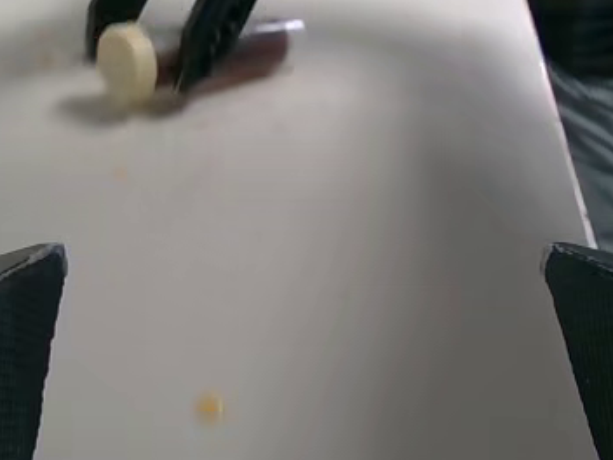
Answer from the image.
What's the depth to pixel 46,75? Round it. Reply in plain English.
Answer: It's 35 cm away.
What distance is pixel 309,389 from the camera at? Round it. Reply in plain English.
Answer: Estimated at 21 cm.
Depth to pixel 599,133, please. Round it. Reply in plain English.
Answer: It's 91 cm away.
